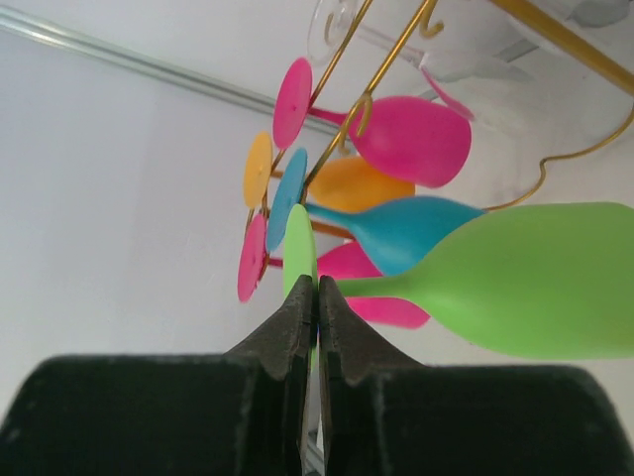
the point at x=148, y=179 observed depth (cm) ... 76.5
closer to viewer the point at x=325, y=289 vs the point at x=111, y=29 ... point at x=325, y=289
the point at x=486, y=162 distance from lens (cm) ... 55.8
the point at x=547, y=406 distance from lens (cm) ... 3.2
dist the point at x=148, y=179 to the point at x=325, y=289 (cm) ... 74.0
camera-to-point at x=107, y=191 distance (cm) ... 73.2
